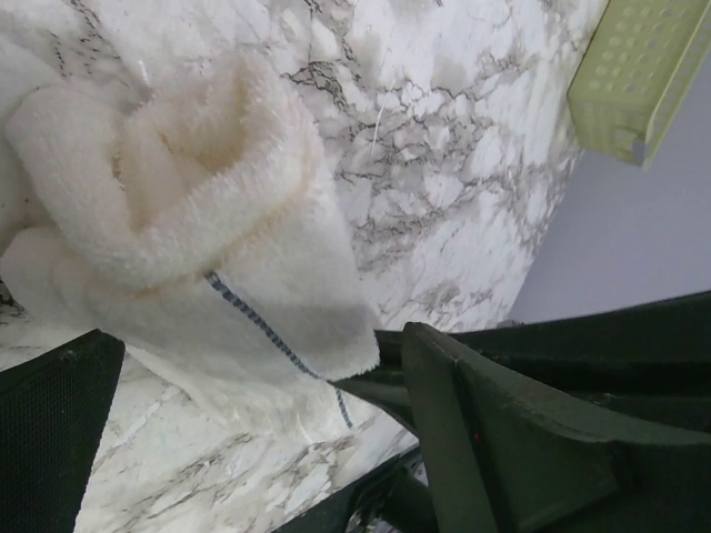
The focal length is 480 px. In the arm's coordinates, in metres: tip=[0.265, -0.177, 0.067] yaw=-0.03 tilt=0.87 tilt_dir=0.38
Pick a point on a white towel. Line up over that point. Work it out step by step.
White towel: at (192, 260)
Where the gripper would land: (261, 332)
Error right in the picture ≈ -0.029 m
Error up in the picture ≈ 0.043 m
Picture right, in the arm's axes = (cos(yaw), sin(yaw)) = (cos(-0.03), sin(-0.03)) = (1.000, -0.030)
Picture up, in the arm's axes = (-sin(yaw), cos(yaw)) = (0.030, 1.000)
Move = error right × picture right + error up × picture up = -0.029 × (1.000, -0.030) + 0.043 × (0.030, 1.000) = (-0.028, 0.044) m
Goal = tip + move = (0.265, -0.177) + (-0.028, 0.044) = (0.237, -0.133) m
Length of the move = √((-0.028)² + 0.044²) = 0.052 m
Lined up before moving (within 0.02 m)? 0.052 ≥ 0.02, so no
